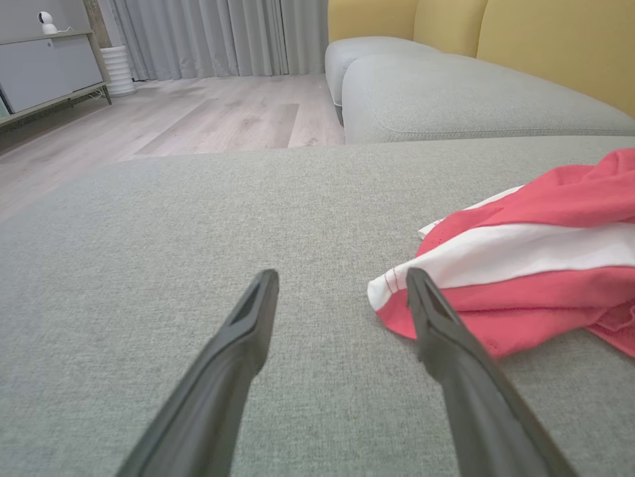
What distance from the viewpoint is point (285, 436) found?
0.431ft

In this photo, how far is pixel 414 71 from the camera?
0.934m

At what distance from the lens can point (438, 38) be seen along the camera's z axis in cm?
182.6

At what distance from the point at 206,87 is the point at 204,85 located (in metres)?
0.152

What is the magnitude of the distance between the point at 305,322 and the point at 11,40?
2438 mm

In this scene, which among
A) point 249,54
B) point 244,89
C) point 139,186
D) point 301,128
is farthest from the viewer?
point 249,54

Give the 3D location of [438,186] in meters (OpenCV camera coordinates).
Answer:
(0.106, -0.045, 0.277)

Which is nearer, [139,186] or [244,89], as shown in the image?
[139,186]

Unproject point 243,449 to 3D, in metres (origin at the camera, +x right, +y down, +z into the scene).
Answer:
(-0.030, 0.086, 0.128)

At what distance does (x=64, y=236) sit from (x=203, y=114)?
6.845 feet

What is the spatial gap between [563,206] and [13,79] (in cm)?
245.0

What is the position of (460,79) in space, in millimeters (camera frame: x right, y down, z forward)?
(356, -397, 790)

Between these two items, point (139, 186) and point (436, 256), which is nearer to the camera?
point (436, 256)

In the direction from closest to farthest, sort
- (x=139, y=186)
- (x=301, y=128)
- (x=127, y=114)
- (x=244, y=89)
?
(x=139, y=186) < (x=301, y=128) < (x=127, y=114) < (x=244, y=89)

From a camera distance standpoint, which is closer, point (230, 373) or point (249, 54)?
point (230, 373)

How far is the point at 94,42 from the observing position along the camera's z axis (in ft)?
7.769

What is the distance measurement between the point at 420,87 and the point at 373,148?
47.6 cm

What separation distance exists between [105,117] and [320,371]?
8.587 ft

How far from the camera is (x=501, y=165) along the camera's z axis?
305 millimetres

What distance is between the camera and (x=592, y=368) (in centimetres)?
13.8

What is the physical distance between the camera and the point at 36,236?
283 millimetres

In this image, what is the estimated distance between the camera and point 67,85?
211.6 cm

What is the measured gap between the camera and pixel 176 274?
214mm
